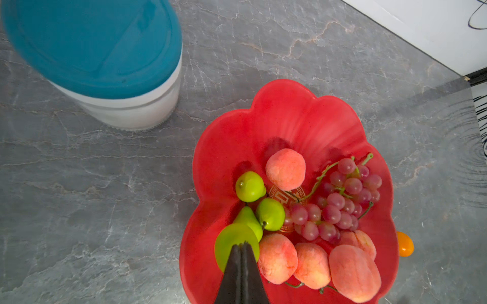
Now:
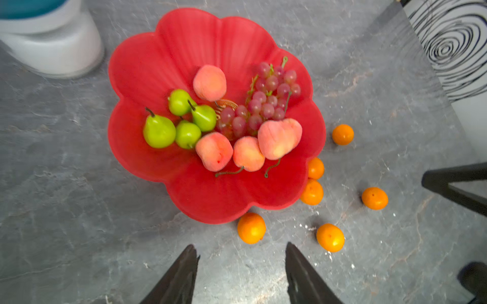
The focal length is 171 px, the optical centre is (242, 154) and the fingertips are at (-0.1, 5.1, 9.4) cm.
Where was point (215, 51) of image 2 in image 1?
[298, 128]
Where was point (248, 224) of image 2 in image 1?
out of view
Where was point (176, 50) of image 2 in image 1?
[259, 123]
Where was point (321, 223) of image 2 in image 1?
out of view
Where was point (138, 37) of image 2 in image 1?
[231, 114]
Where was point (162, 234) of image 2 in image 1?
out of view
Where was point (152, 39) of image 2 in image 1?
[244, 115]
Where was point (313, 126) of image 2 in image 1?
[389, 251]
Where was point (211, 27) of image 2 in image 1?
[303, 104]
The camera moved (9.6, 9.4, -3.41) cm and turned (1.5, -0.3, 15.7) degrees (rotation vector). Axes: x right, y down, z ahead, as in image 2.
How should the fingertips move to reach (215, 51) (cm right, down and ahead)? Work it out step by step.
Same point in image 1: (298, 128)
Lens distortion: small
With the camera's turn undone = (298, 128) rotated by (-1.5, 0.3, -15.7) degrees = (290, 118)
Disparity in x = 290 - 215 = 75 px
Pixels from centre = 290 - 242 = 48 px
Depth = (focal length · move right - pixels from centre · move ahead) / disparity = (171 · 9.6 - 48 · (-3.41)) / 75 = (1641.6 - (-163.68)) / 75 = 1805.28 / 75 = 24.1 cm
Right of the camera ≈ -3.7 cm
Down from the camera ≈ -13.7 cm
From the fingertips = (right, down, depth) - fingertips = (-3.7, -13.7, 24.1) - (-0.1, 5.1, 9.4) = (-3.6, -18.8, 14.7) cm
Would closing now pinch that exact spot? no
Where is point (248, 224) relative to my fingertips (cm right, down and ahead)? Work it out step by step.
Same point in image 1: out of view, so can't triangulate
Estimated depth ≈ 19.0 cm
Right of the camera ≈ 0.8 cm
Down from the camera ≈ 7.3 cm
From the fingertips = (right, down, depth) - fingertips = (0.8, 7.3, 19.0) - (-0.1, 5.1, 9.4) = (0.9, 2.2, 9.6) cm
Would closing now pinch that exact spot? no
